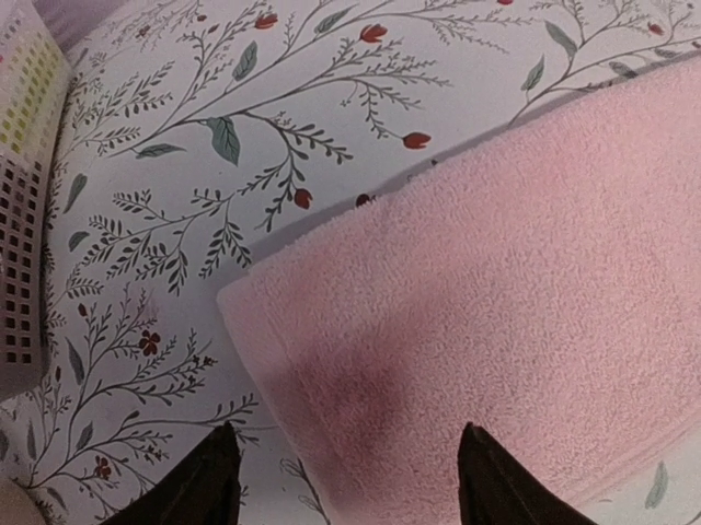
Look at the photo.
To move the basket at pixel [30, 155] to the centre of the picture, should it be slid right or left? Right
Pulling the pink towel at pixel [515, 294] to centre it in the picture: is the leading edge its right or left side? Left
